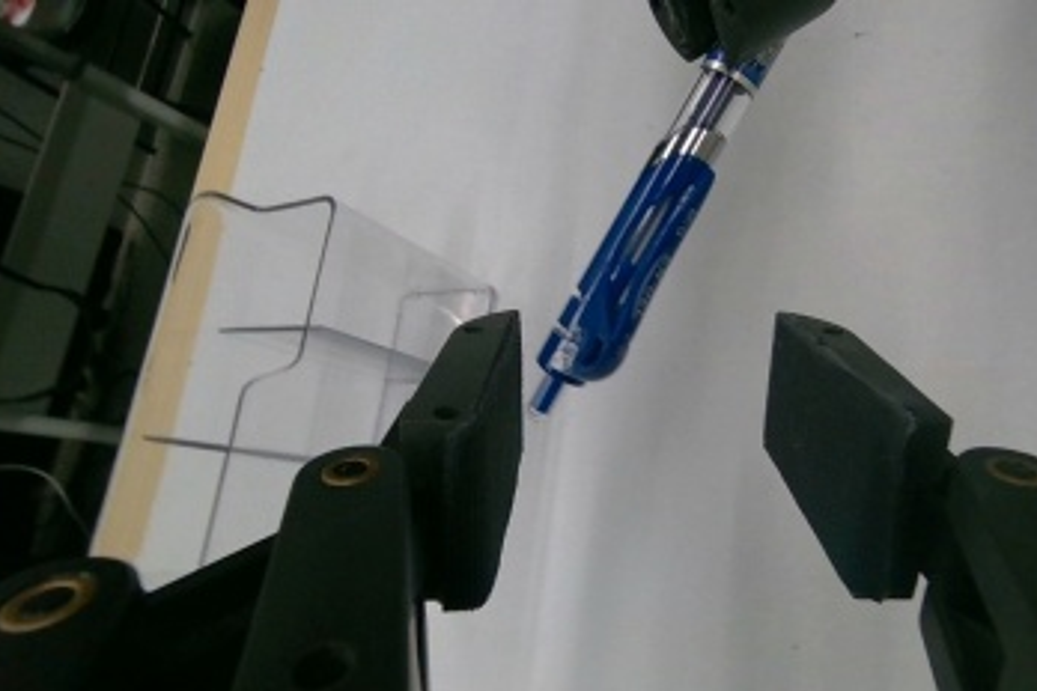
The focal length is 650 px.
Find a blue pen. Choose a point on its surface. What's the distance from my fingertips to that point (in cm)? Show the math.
Where the fingertips would meet: pixel (660, 400), depth ≈ 11.4 cm
Blue pen: pixel (585, 349), depth ≈ 12.8 cm
Ahead = object depth − fingertip depth = 12.8 − 11.4 = 1.4 cm
Right of the fingertips ≈ -1.4 cm
Down from the fingertips ≈ -0.9 cm
Distance = √(ahead² + right² + down²) = √(1.4² + (-1.4)² + (-0.9)²) = 2.2 cm
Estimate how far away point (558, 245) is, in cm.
26.9
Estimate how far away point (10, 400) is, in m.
1.280
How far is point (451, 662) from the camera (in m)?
0.245
